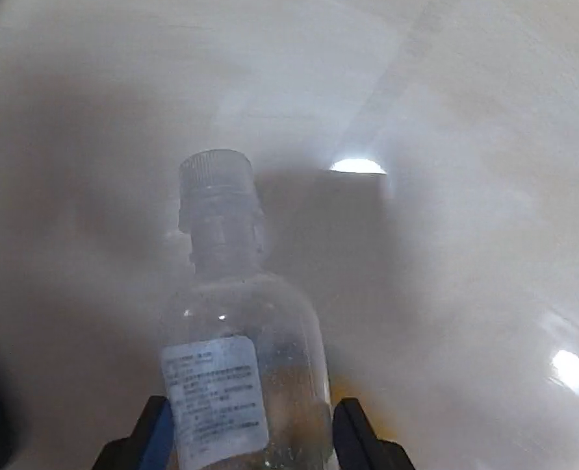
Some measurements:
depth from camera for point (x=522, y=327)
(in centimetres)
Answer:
16.5 centimetres
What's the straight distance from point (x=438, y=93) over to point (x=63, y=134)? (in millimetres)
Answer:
187 millimetres
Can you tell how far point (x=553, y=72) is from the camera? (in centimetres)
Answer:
15.3 centimetres
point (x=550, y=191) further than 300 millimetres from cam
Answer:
no
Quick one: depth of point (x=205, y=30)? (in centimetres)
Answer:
17.1 centimetres
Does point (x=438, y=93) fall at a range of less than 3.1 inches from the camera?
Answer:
no
